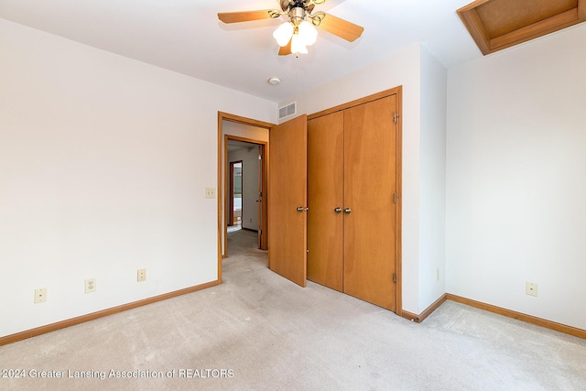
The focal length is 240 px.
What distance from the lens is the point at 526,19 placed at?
1.91m

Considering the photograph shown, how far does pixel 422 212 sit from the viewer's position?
215cm

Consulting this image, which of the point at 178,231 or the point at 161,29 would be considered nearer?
the point at 161,29

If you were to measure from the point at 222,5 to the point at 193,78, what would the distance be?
4.12 ft

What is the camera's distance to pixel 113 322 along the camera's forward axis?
208 cm

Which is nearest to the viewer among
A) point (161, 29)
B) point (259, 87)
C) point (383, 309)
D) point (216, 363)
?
point (216, 363)

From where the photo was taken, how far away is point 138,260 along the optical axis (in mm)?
2402

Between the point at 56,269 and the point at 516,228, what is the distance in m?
3.97

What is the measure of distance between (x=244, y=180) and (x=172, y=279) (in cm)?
462

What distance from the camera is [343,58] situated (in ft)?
7.63

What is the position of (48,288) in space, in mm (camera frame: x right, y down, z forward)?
(-1993, 760, 1967)

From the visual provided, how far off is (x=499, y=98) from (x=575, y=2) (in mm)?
715

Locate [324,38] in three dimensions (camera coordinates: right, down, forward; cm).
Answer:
(27, -131, 203)

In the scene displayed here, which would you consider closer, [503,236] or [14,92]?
[14,92]

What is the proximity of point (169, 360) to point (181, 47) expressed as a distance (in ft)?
8.21

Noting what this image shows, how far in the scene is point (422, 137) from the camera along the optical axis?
213 cm

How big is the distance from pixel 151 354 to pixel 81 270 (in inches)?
41.6

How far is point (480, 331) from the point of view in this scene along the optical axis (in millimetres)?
1938

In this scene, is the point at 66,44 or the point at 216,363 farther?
the point at 66,44

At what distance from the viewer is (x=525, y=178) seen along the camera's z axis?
212 centimetres

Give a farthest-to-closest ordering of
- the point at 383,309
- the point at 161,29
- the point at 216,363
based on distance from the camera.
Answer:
the point at 383,309 → the point at 161,29 → the point at 216,363

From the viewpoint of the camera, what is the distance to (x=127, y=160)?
2338mm

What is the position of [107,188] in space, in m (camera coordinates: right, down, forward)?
(-1.71, -0.07, 2.23)
